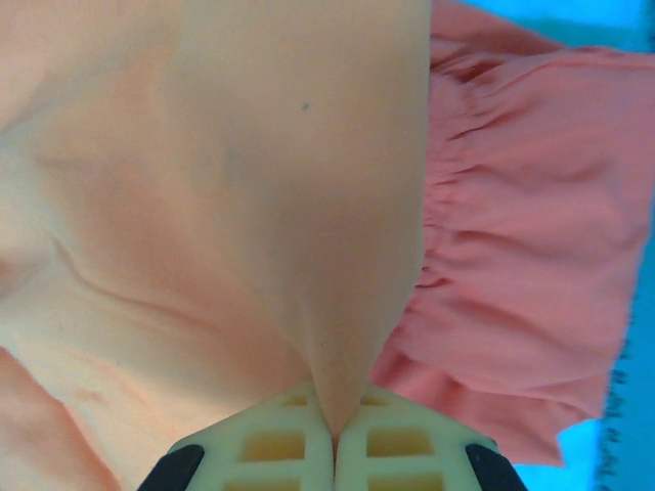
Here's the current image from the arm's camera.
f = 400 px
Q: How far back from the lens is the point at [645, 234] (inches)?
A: around 11.8 inches
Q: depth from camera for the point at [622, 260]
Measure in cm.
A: around 28.6 centimeters
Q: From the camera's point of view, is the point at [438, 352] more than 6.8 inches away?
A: yes
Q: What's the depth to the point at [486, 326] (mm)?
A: around 259 millimeters
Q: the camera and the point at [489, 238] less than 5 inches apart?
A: no
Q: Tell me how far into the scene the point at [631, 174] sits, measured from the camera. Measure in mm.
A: around 295 millimeters
